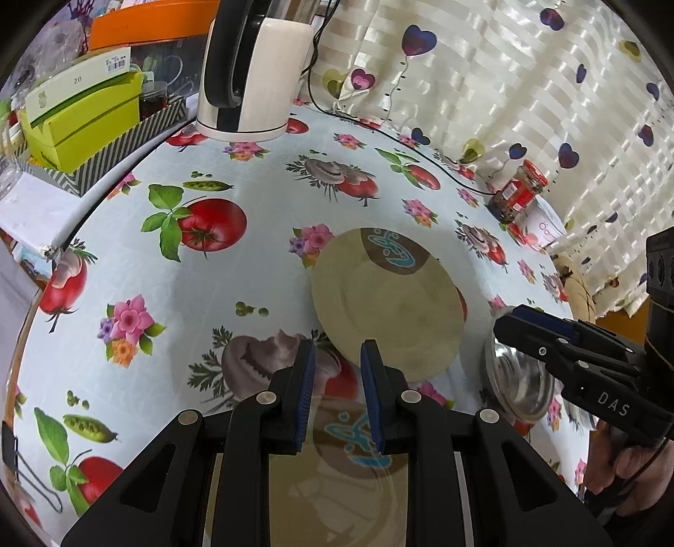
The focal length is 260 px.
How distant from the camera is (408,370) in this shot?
185 millimetres

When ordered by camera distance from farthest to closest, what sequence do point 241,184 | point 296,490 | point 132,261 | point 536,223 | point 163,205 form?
point 536,223 > point 241,184 > point 163,205 > point 132,261 > point 296,490

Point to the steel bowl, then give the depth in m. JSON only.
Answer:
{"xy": [518, 379], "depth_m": 0.234}

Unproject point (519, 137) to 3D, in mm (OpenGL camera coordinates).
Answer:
(382, 300, -372)

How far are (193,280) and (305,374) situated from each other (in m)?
0.139

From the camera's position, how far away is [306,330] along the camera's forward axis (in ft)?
0.635

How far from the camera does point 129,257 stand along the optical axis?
170mm

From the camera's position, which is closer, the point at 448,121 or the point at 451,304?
the point at 451,304

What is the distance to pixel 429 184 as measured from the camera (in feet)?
1.289

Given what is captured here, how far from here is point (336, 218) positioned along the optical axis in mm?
267

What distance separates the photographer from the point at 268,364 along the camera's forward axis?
17.1 cm

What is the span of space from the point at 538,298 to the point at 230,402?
464 mm

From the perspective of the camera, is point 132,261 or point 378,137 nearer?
point 132,261

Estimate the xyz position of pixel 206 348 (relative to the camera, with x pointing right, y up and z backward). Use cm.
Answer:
(-9.0, -4.6, -16.1)

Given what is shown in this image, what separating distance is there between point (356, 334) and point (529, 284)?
1.171 feet

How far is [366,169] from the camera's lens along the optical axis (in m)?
0.346

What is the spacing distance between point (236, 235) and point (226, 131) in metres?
0.173

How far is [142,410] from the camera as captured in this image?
12.2cm
